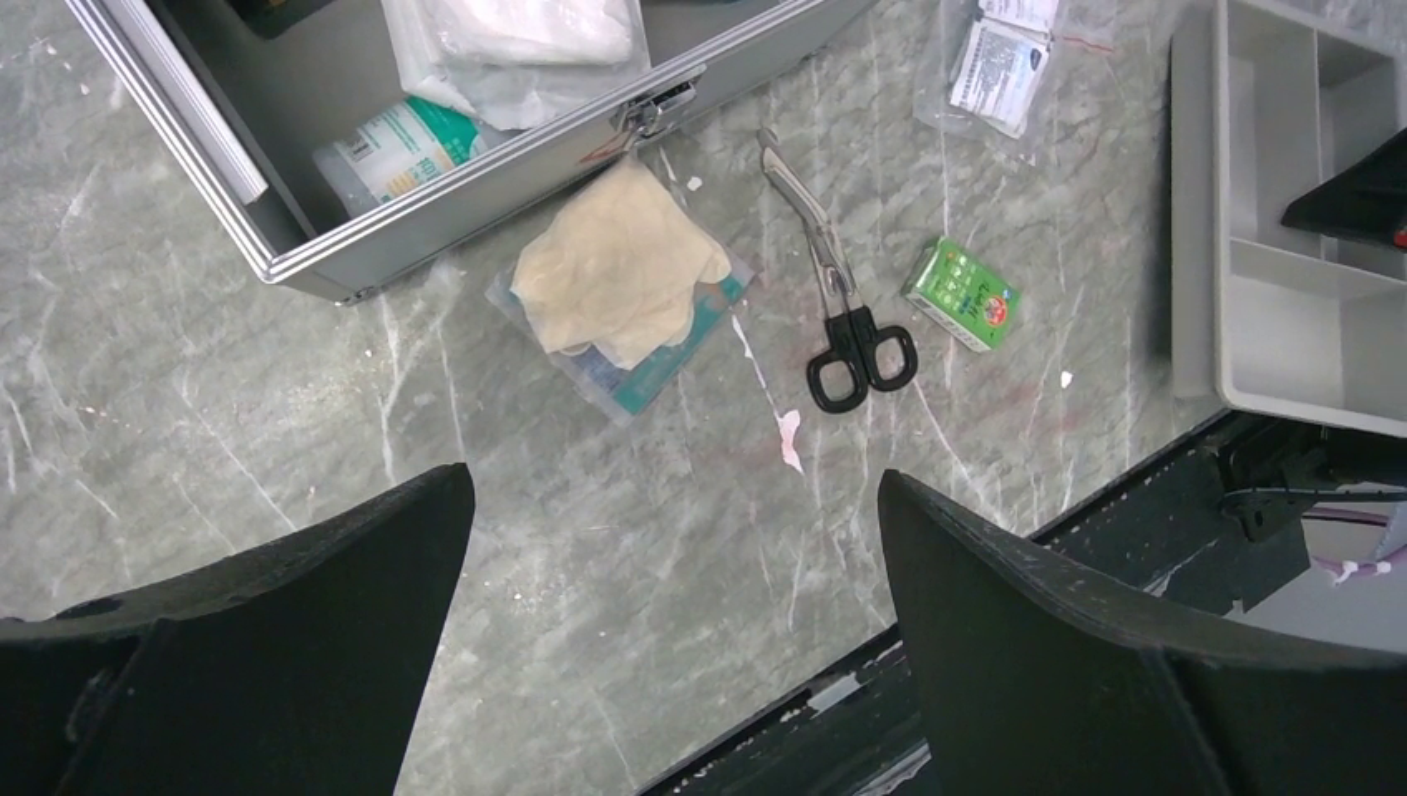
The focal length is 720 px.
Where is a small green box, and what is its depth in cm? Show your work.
Location: (964, 297)
Endpoints: (940, 324), (985, 267)
Size in pixels = √((985 − 940)² + (324 − 267)²) = 73 px
Real size ≈ 3.8 cm
Depth = focal length × real size ÷ size in pixels = 720 × 3.8 ÷ 73 = 37.5 cm
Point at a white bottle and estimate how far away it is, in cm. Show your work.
Location: (417, 140)
Endpoints: (332, 186), (462, 116)
Size in pixels = √((462 − 332)² + (186 − 116)²) = 148 px
Real size ≈ 5.2 cm
Depth = focal length × real size ÷ size in pixels = 720 × 5.2 ÷ 148 = 25.3 cm
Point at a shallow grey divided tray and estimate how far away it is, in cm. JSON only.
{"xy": [1286, 87], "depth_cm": 42.6}
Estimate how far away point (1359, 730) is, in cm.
4.5
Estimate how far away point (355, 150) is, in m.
0.26
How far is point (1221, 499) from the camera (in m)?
0.45
